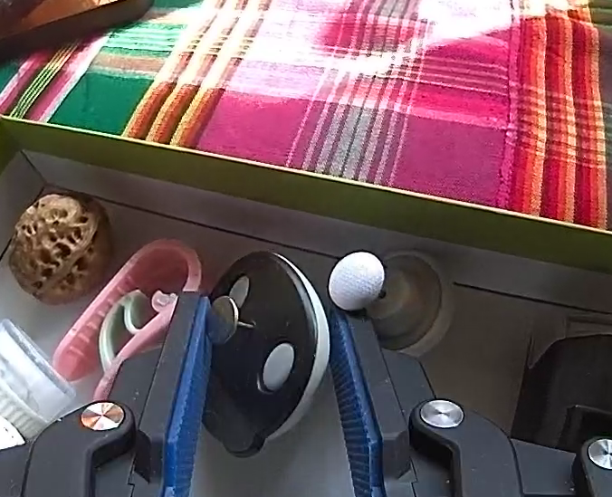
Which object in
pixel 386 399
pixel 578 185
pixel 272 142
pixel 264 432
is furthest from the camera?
pixel 272 142

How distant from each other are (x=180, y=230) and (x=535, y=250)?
97 mm

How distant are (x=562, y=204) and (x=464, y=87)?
5.4 cm

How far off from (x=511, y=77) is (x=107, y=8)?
16.6 centimetres

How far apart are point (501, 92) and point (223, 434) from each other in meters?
0.135

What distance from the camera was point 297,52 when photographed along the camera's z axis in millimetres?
193

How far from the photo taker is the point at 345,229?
13.4 cm

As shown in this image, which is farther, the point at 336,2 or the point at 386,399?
the point at 336,2

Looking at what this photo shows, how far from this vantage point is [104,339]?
0.130 metres

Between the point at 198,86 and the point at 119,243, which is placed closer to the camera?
the point at 119,243

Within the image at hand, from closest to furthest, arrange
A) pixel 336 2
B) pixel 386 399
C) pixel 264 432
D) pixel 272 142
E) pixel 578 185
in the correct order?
pixel 386 399
pixel 264 432
pixel 578 185
pixel 272 142
pixel 336 2

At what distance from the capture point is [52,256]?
13.4 cm

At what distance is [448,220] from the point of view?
0.385ft

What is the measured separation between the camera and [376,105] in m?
0.175

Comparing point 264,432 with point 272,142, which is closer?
point 264,432

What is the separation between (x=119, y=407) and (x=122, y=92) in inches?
5.70

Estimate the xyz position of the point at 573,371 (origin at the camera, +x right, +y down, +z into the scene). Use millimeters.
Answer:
(56, 27, 105)

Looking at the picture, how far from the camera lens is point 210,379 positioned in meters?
0.117

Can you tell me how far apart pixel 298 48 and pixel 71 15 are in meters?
0.104

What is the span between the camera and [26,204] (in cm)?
16.9

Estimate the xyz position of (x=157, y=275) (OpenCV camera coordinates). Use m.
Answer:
(-0.037, 0.007, 0.138)

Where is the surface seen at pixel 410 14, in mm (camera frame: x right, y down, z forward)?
(41, -86, 194)

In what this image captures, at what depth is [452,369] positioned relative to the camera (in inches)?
5.12
